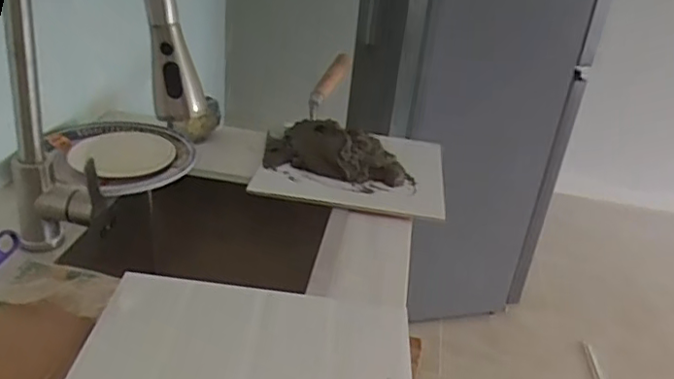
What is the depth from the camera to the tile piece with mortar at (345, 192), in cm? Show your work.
Opposite edges: (255, 172), (445, 200)
Physical size parallel to the image plane ~ 32.8 cm
Size in the image = sqrt((445 - 255)**2 + (200 - 172)**2) = 192 px
Focal length ~ 600 px
Depth = focal length * physical size / size in the image = 600 * 32.8 / 192 = 102.5 cm
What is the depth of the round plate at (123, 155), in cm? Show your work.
Opposite edges: (45, 149), (195, 149)
Physical size parallel to the image plane ~ 23.2 cm
Size in the image = 195 - 45 = 150 px
Depth = focal length * physical size / size in the image = 600 * 23.2 / 150 = 92.8 cm
